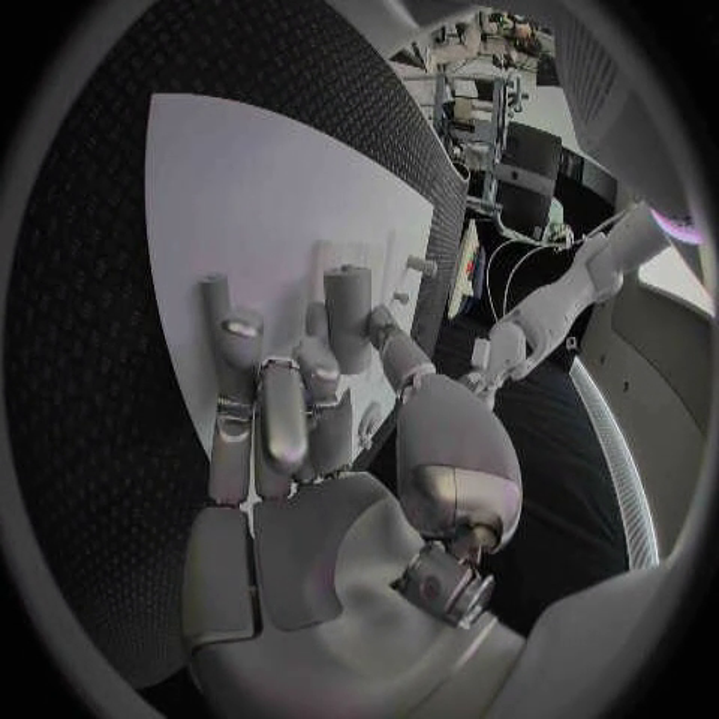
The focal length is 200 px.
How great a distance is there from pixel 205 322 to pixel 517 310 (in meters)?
0.510

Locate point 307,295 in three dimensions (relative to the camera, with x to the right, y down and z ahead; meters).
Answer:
(-0.036, -0.039, 0.151)

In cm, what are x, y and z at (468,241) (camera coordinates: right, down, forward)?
(80.0, -65.4, 118.8)

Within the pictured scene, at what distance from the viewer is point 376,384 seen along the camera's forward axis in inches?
13.15

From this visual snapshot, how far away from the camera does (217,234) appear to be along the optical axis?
83 millimetres

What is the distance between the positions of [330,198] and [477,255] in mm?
1781

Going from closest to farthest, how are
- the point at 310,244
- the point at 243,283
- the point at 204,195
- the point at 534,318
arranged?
the point at 204,195 < the point at 243,283 < the point at 310,244 < the point at 534,318

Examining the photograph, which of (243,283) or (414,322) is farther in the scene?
(414,322)

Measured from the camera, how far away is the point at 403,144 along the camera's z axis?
0.182 metres

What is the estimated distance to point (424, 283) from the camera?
388 mm

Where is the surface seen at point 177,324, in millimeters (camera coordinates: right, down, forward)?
(-91, -14, 79)

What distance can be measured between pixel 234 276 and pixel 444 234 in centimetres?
45.8

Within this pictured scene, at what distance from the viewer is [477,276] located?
1.455m

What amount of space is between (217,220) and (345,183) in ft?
0.337

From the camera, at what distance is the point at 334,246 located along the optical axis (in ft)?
0.510

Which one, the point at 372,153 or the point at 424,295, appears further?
the point at 424,295

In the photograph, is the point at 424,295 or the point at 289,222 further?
the point at 424,295

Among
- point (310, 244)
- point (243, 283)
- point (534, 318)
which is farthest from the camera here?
point (534, 318)

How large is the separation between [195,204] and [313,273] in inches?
3.65

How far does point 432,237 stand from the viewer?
343mm

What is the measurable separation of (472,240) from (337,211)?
60.81 inches

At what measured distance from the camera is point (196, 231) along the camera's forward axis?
7.3 cm

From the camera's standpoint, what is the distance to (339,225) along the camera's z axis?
5.94 inches
